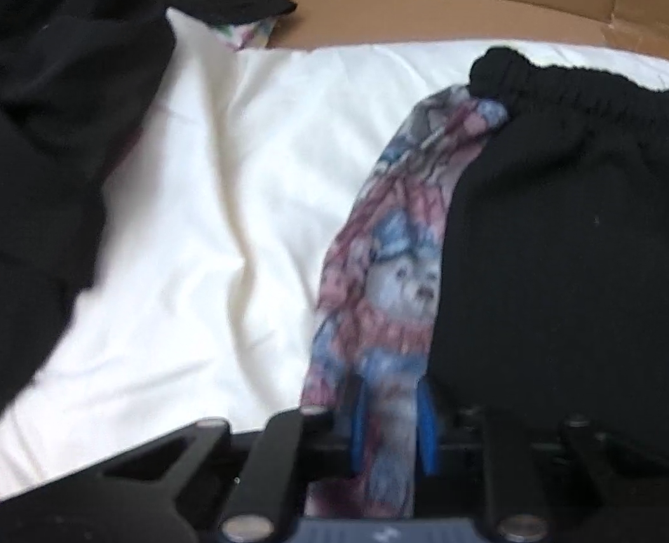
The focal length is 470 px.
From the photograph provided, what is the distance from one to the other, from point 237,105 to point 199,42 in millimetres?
52

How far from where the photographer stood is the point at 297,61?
27.0 centimetres

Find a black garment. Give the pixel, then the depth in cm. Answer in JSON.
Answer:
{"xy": [612, 263], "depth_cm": 16.5}

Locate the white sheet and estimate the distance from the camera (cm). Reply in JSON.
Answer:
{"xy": [213, 211], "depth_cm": 20.7}

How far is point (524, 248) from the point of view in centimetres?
17.2

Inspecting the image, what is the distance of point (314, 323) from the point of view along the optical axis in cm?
18.0

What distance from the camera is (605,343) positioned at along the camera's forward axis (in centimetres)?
15.1

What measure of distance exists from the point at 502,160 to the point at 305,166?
91mm

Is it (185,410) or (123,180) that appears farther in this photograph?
(123,180)

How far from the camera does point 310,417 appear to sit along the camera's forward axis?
10.2 cm

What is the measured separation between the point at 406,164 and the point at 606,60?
196 mm

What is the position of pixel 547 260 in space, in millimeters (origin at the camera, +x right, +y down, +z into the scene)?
(81, -4, 169)

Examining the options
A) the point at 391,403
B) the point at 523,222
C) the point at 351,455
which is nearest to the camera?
the point at 351,455

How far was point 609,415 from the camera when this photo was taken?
13.9 cm

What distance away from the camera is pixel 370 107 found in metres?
0.243

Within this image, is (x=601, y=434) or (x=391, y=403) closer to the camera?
(x=601, y=434)

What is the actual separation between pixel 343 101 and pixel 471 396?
0.170 m

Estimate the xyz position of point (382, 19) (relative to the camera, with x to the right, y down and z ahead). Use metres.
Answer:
(0.034, -0.206, 0.347)

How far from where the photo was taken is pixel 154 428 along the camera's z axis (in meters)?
0.167
